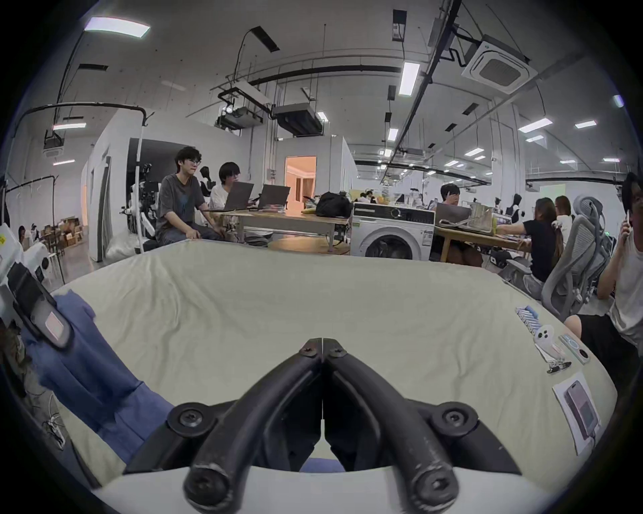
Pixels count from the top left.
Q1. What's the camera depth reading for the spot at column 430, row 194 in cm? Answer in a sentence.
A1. The camera is 649 cm from the spot at column 430, row 194.

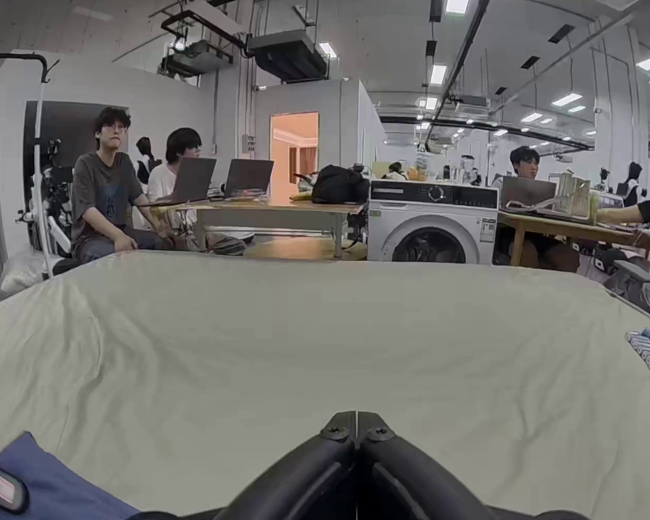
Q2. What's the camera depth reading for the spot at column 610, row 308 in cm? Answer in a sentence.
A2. The camera is 54 cm from the spot at column 610, row 308.

